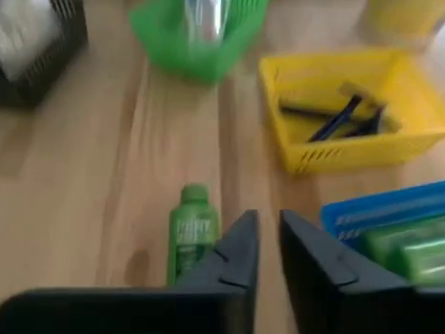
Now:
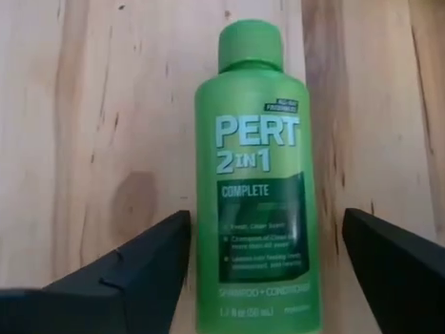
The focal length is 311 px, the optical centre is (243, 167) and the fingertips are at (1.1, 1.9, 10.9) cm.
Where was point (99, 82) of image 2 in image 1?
[125, 211]
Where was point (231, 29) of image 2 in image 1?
[186, 187]
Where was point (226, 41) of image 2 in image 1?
[184, 192]
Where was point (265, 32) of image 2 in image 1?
[199, 188]
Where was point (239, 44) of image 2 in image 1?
[190, 193]
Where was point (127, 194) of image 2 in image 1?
[134, 259]
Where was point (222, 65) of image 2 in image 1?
[182, 201]
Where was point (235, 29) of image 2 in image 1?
[188, 187]
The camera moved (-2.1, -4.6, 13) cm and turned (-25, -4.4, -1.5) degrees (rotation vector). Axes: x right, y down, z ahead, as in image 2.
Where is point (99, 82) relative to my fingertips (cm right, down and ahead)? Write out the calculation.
Match in image 1: (125, 211)
Lens distortion: small
Corrected for the turn = (125, 211) rotated by (25, 4.4, 1.5) degrees = (149, 70)
Disparity in x = 149 - 99 = 50 px
Pixels from centre = 149 - 243 = -94 px
Depth = (focal length · move right - pixels from centre · move ahead) / disparity = (311 · (-2.1) - (-94) · 13) / 50 = (-653.1 - (-1222)) / 50 = 568.9 / 50 = 11.4 cm
Right of the camera = (x - centre x) · depth / focal length = (99 - 243) · 11.4 / 311 = -5.3 cm
Down from the camera = (y - centre y) · depth / focal length = (82 - 167) · 11.4 / 311 = -3.1 cm
From the fingertips = (right, down, depth) - fingertips = (-5.3, -3.1, 11.4) - (1.1, 1.9, 10.9) = (-6.4, -5.0, 0.5) cm
Would closing now pinch that exact spot? no
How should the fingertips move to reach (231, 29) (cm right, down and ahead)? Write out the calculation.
Match in image 1: (186, 187)
Lens distortion: small
Corrected for the turn = (186, 187) rotated by (25, 4.4, 1.5) degrees = (209, 45)
Disparity in x = 209 - 231 = -22 px
Pixels from centre = 209 - 243 = -34 px
Depth = (focal length · move right - pixels from centre · move ahead) / disparity = (311 · (-2.1) - (-34) · 13) / (-22) = (-653.1 - (-442)) / (-22) = -211.1 / (-22) = 9.6 cm
Right of the camera = (x - centre x) · depth / focal length = (231 - 243) · 9.6 / 311 = -0.4 cm
Down from the camera = (y - centre y) · depth / focal length = (29 - 167) · 9.6 / 311 = -4.3 cm
From the fingertips = (right, down, depth) - fingertips = (-0.4, -4.3, 9.6) - (1.1, 1.9, 10.9) = (-1.5, -6.2, -1.3) cm
Would closing now pinch that exact spot? no
